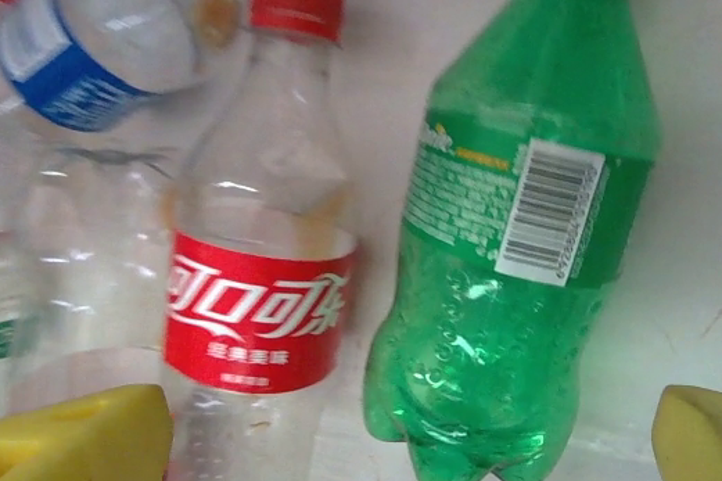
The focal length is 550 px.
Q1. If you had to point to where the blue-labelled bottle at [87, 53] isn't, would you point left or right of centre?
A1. right

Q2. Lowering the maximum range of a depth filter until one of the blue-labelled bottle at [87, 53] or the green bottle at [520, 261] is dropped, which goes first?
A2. the blue-labelled bottle

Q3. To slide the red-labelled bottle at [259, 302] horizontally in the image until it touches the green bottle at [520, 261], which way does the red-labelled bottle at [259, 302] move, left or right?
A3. right

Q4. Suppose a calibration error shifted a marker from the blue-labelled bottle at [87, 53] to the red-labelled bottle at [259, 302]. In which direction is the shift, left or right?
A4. right

